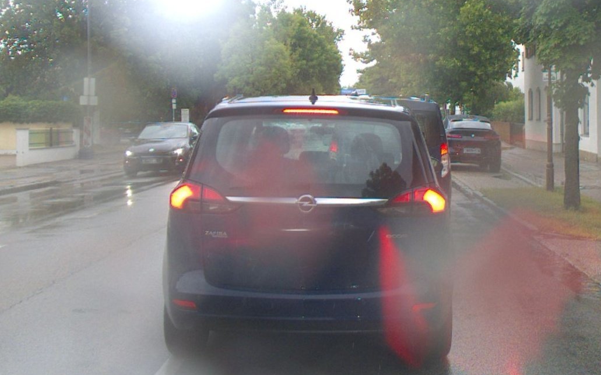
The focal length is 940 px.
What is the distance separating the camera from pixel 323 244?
210 inches

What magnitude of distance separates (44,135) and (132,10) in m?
8.95

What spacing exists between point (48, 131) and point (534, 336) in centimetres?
1965

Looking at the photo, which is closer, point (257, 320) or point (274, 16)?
point (257, 320)

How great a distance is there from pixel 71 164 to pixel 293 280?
28707mm

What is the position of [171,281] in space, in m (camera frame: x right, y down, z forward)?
(-0.71, 0.49, 5.35)

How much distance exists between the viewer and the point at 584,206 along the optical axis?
14771 mm

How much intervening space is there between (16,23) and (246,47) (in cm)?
1986

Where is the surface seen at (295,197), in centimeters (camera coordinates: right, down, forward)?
(-3, 5, 531)

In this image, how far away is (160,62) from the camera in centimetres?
4657

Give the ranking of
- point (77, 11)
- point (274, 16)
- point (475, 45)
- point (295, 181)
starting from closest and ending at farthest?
point (295, 181)
point (475, 45)
point (77, 11)
point (274, 16)

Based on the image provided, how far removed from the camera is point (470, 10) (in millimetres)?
37299

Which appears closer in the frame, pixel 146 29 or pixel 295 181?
pixel 295 181

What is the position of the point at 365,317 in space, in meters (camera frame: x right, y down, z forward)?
(0.37, 0.71, 5.40)

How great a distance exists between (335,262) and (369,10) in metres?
34.4

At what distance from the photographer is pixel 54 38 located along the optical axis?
4103 centimetres

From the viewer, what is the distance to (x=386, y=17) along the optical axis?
130 ft

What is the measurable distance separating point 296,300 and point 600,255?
6.37 m

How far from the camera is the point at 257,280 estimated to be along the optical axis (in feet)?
17.5

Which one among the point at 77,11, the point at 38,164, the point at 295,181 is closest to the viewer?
the point at 295,181

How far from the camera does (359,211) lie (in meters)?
5.32

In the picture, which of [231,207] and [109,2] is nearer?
[231,207]

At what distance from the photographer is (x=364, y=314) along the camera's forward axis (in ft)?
17.3
